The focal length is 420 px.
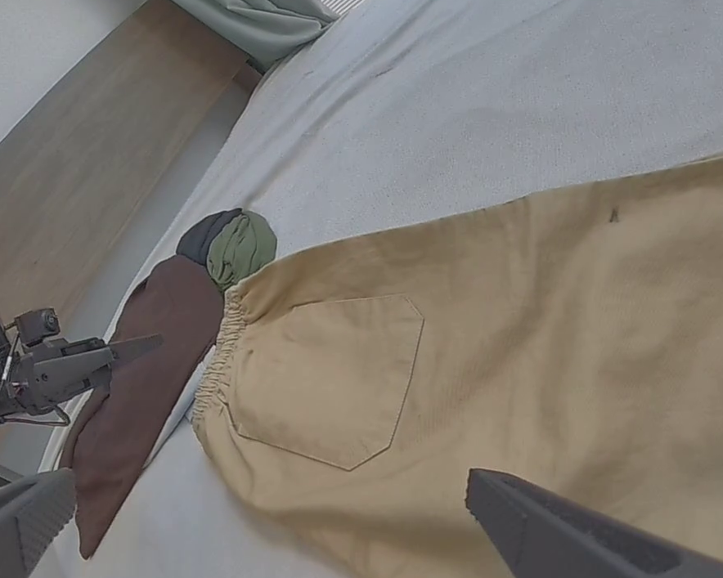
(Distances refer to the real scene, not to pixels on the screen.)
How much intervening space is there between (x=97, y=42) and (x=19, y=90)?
0.295m

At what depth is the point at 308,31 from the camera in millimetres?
1140

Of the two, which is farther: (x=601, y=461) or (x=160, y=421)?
(x=160, y=421)

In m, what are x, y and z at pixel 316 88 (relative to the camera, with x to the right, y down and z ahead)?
(-0.081, -0.405, 0.806)

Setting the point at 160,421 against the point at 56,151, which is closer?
the point at 160,421

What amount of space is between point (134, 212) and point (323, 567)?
1.001 m

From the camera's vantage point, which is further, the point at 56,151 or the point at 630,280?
the point at 56,151

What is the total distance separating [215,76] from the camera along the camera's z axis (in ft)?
3.974

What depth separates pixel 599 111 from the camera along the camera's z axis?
0.289 metres

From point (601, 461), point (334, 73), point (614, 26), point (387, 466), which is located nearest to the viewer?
point (601, 461)

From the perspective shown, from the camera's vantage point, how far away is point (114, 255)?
3.085ft

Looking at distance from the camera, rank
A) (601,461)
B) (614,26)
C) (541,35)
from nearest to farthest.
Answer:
(601,461)
(614,26)
(541,35)

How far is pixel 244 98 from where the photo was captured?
1.298 m

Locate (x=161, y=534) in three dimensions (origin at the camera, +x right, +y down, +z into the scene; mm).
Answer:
(-183, 243, 350)

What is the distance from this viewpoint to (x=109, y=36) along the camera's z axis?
3.186 ft

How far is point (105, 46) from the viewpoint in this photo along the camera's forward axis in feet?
3.153

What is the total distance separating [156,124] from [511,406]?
118.3cm

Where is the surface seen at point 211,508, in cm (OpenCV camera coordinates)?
(-12.3, 19.3, 33.0)

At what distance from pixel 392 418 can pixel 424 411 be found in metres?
0.021

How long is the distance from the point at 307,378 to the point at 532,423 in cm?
16.2

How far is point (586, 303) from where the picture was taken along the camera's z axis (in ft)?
0.697

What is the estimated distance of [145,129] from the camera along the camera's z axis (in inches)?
40.39

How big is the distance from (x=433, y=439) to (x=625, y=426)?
0.098 metres
